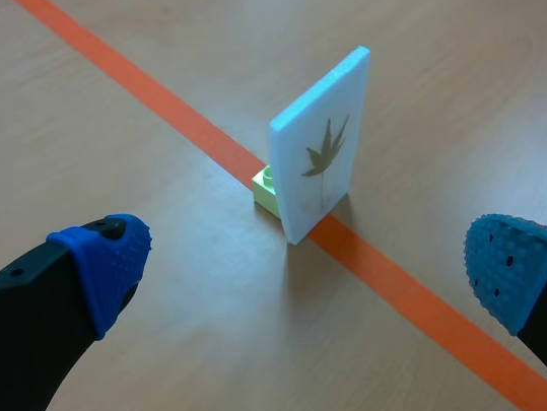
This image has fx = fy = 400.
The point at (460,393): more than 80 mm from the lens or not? Yes.
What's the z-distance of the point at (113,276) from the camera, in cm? 9.6 cm.
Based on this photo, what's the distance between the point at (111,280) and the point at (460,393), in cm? 15.8 cm.
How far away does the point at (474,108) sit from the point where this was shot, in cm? 26.6 cm.
